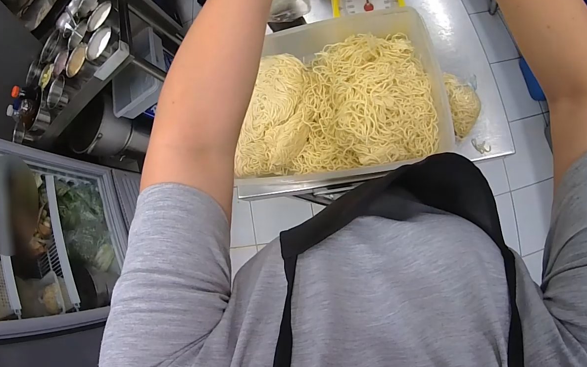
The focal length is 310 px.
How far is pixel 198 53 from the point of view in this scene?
207 millimetres

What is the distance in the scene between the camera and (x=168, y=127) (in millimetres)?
210

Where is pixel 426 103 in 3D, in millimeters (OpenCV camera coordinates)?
(195, -113, 403)

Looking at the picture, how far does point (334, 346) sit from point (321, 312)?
2.5cm

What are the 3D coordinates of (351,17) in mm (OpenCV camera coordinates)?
(98, -274, 446)

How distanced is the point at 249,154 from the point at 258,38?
239 mm

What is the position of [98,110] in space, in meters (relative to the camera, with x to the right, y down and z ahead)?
(-0.848, -0.300, 1.098)

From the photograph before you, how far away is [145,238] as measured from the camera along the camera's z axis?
181 millimetres

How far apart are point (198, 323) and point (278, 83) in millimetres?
375

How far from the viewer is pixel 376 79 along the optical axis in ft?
1.300

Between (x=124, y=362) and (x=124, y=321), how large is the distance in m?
0.026

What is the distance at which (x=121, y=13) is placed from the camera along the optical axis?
2.593ft

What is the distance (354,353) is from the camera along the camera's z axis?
0.163 m

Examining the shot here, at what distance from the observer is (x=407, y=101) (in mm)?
396

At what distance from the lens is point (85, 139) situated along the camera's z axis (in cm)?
114.1

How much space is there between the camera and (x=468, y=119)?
405 millimetres

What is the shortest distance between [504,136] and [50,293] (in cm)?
133.5
